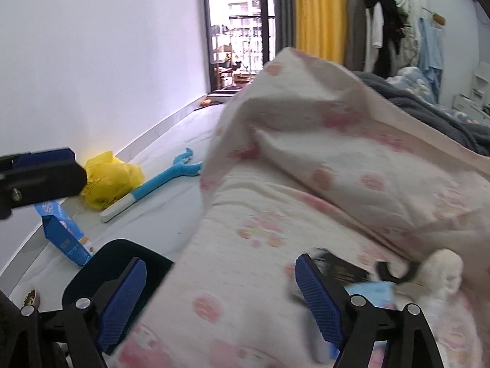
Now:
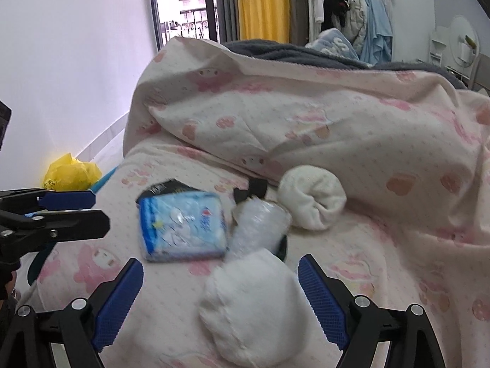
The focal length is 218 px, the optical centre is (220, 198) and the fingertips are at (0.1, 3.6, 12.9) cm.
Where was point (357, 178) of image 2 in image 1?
[472, 263]
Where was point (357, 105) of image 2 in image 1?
[486, 195]
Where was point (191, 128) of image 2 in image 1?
[327, 175]
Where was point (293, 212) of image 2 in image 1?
[433, 294]
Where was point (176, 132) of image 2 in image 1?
[298, 173]
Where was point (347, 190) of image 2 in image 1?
[461, 271]
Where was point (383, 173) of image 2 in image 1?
[489, 261]
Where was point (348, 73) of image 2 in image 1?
[480, 157]
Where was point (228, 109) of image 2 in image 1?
[372, 165]
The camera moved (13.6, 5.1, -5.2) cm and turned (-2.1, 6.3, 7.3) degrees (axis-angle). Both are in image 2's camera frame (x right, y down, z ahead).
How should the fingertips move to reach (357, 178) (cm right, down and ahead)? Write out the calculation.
Match in image 1: (472, 263)
Lens distortion: too large to triangulate
Depth by eye ~ 18.2 cm
Right of the camera ~ 13.4 cm
Down from the camera ~ -1.9 cm
Offset = (right, down, depth) - fingertips = (13.4, -1.9, 18.2) - (0.1, 3.6, 12.9) = (13.3, -5.5, 5.3) cm
Between the fingers? no
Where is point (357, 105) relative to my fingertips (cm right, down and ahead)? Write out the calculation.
Match in image 1: (486, 195)
Lens distortion: too large to triangulate
Depth by eye ~ 17.2 cm
Right of the camera ~ 13.8 cm
Down from the camera ~ -9.3 cm
Offset = (right, down, depth) - fingertips = (13.8, -9.3, 17.2) - (0.1, 3.6, 12.9) = (13.7, -12.9, 4.3) cm
Between the fingers? no
